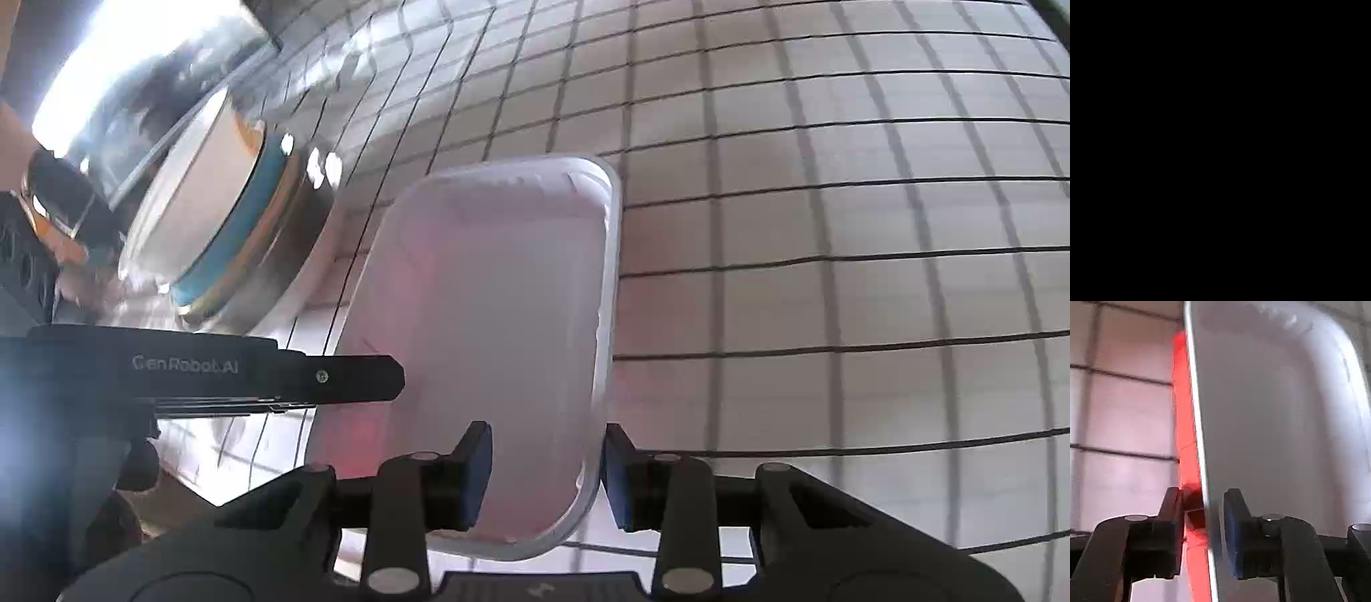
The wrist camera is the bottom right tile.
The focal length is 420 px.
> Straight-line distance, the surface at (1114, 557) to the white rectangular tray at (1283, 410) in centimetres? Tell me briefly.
~12.7 cm
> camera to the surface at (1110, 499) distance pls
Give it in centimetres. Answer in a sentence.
That's 17.3 cm.
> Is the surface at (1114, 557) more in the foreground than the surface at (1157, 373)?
Yes.
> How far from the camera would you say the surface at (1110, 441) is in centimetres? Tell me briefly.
Somewhere near 18.0 cm.
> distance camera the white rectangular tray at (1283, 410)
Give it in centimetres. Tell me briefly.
Approximately 19.0 cm.
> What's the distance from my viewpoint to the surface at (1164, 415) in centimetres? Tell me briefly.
19.3 cm from the camera.
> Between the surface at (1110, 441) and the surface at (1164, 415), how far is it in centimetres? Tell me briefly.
About 2.9 cm.
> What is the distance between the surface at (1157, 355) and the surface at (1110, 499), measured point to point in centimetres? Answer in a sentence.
The distance is about 7.5 cm.
